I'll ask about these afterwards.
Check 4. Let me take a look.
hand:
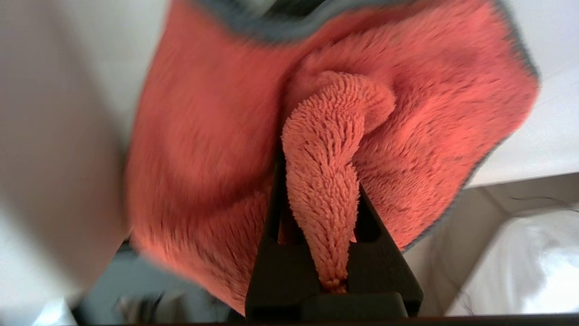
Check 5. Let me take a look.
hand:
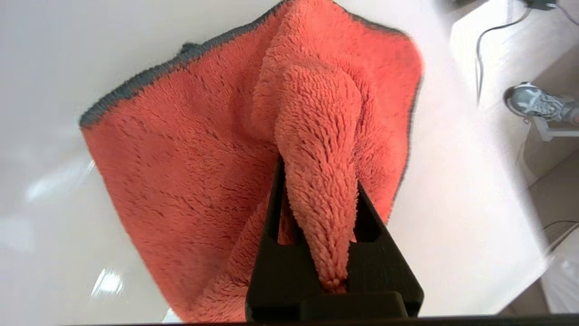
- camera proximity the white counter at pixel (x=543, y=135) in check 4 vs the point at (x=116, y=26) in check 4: The point at (x=116, y=26) in check 4.
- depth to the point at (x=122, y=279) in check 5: 15.9 centimeters.
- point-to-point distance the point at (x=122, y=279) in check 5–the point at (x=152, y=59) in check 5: 11.9 centimeters.
